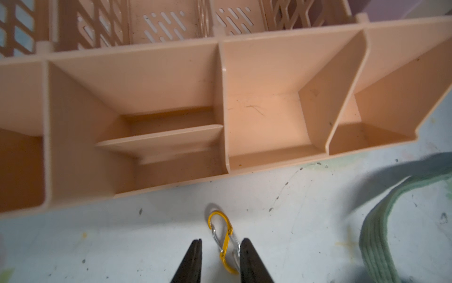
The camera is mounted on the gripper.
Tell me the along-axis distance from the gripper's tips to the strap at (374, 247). 2.6cm
